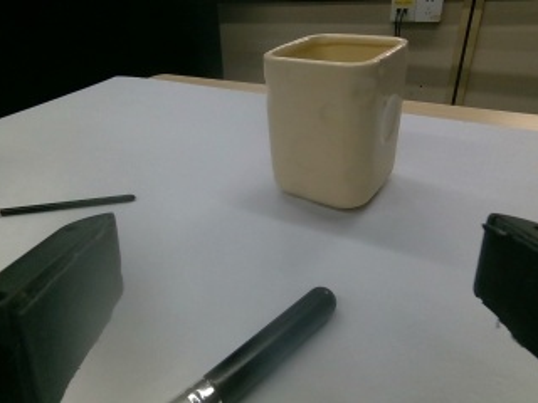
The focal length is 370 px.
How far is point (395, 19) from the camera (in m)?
1.303
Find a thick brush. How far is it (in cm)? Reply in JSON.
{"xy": [261, 348], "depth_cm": 17.0}
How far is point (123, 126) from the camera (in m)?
0.460
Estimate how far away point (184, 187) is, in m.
0.325
